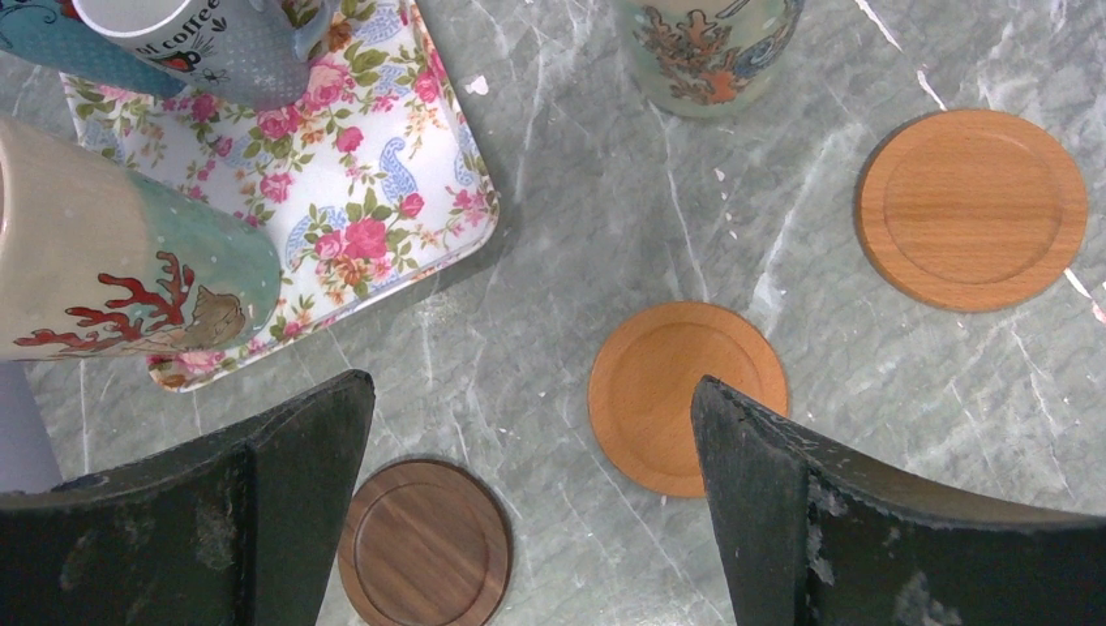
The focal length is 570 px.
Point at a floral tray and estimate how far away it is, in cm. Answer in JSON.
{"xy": [347, 170], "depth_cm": 30.7}
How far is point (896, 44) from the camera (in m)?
0.264
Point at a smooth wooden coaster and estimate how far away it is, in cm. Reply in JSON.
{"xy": [973, 192], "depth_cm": 24.5}
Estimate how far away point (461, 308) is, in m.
0.291
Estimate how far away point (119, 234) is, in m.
0.207
